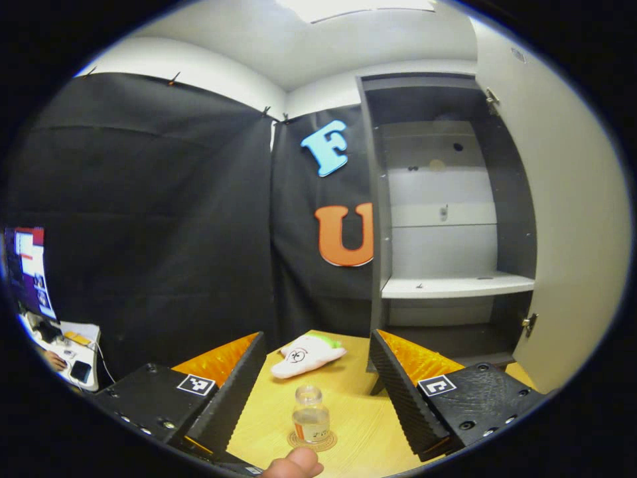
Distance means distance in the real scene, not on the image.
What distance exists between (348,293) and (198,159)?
2.986 feet

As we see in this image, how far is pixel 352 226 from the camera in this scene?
33.63 inches

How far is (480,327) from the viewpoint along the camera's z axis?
0.436 meters

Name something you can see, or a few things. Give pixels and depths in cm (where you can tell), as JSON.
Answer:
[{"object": "lit monitor", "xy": [31, 269]}, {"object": "bright light panel", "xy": [353, 7]}, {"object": "white ceiling", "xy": [326, 46]}, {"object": "cabinet", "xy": [446, 219], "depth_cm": 56.4}, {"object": "side table", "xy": [70, 348]}, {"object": "coaster", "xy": [328, 443]}]

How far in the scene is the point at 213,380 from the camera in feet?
0.242

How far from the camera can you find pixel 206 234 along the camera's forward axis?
31.13 inches

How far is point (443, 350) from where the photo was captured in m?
0.374

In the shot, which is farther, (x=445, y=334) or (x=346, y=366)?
(x=346, y=366)

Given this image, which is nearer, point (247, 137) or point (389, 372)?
point (389, 372)

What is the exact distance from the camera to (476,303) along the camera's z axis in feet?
1.573

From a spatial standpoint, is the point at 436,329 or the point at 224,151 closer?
the point at 436,329

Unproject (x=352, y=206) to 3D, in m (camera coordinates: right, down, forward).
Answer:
(0.140, -0.157, 0.872)

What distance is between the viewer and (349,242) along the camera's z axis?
33.36 inches

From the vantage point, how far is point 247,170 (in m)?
0.938

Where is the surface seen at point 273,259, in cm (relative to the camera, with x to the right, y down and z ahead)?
(-22.0, 11.6, 101.6)

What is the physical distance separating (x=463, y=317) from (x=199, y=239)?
1.000 m

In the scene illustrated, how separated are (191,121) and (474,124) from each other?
1144 mm

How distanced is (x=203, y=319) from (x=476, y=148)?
1.283 metres
